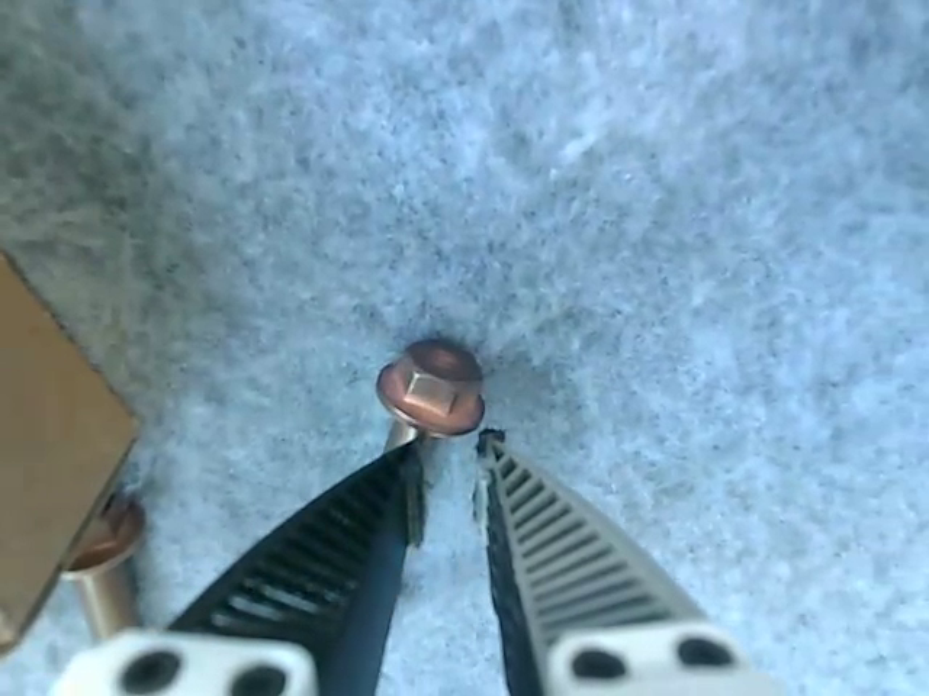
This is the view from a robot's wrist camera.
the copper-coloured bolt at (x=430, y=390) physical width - 0.019 m
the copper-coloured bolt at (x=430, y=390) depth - 0.117 m
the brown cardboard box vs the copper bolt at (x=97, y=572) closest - the brown cardboard box
